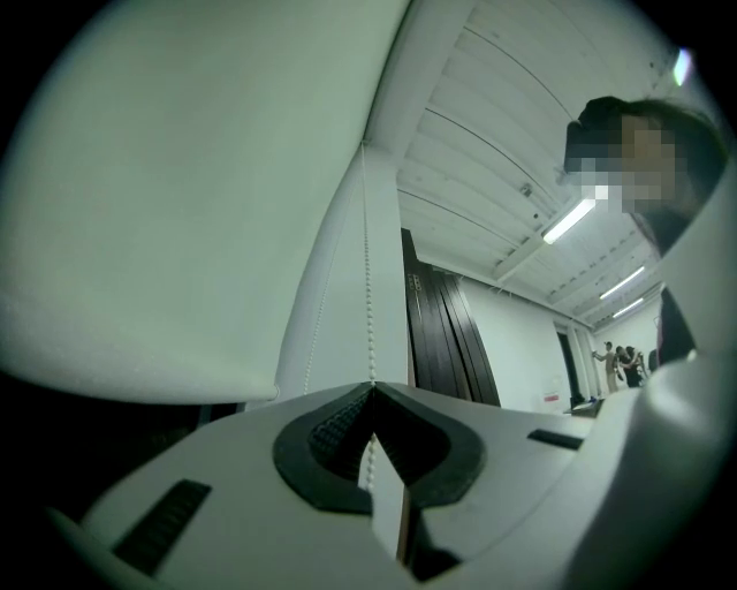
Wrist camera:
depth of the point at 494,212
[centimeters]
From the lens, the point at 494,212 is about 147cm away.

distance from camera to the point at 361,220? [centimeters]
In this image, the depth of the point at 361,220 is roughly 46cm.

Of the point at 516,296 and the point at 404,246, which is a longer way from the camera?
Between the point at 404,246 and the point at 516,296, the one that lies farther from the camera is the point at 516,296.

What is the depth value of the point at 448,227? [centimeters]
The estimated depth of the point at 448,227 from the camera is 170cm.

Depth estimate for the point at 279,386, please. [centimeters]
Looking through the camera, the point at 279,386 is about 22cm away.

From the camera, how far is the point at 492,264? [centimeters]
The estimated depth of the point at 492,264 from the camera is 207cm.

